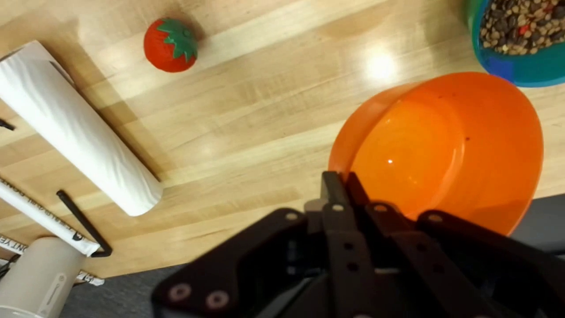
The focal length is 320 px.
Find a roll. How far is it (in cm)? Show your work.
Pixel: (38, 92)
Edges: (58, 150), (97, 114)
Size in pixels = sqrt((97 - 58)**2 + (150 - 114)**2) = 53 px
Physical size ~ 5.1 cm
Depth = focal length * physical size / size in pixels = 320 * 5.1 / 53 = 30.8 cm
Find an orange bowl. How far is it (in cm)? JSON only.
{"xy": [438, 144], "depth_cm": 21.1}
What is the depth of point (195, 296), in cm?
8.2
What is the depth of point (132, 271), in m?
0.588
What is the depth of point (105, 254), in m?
0.542
